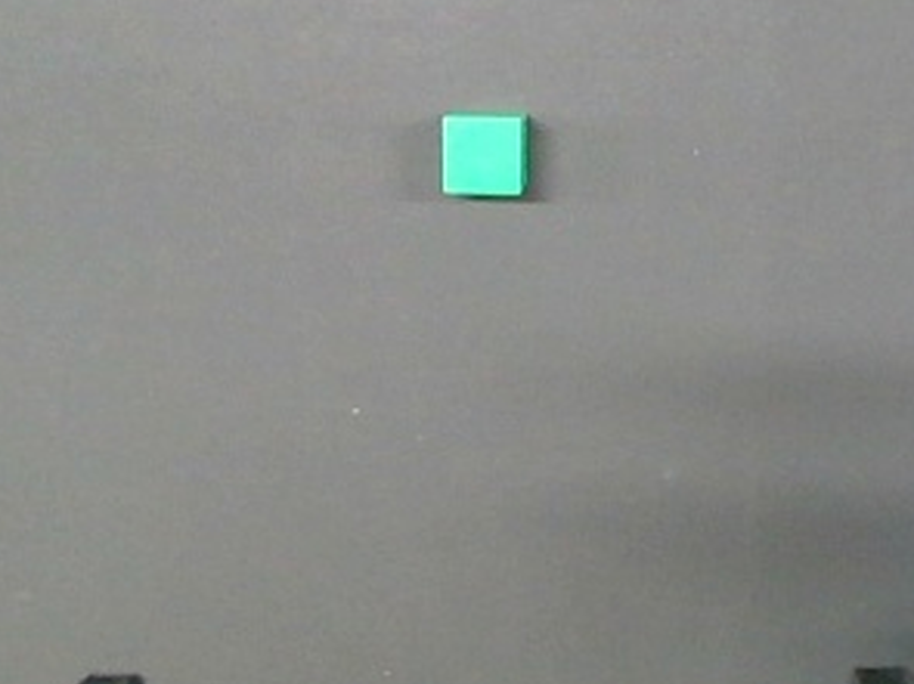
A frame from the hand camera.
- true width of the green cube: 3.8 centimetres.
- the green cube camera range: 55.6 centimetres.
